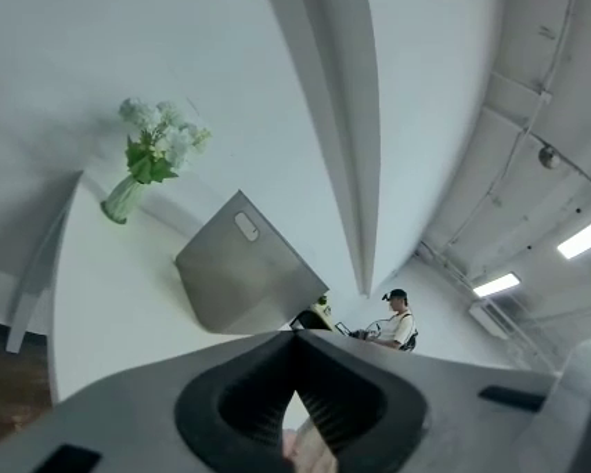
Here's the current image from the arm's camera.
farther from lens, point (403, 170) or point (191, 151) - Point (403, 170)
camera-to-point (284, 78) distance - 19.5 inches
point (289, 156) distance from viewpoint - 28.2 inches
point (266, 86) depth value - 19.1 inches
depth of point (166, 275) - 15.4 inches
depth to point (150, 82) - 12.4 inches
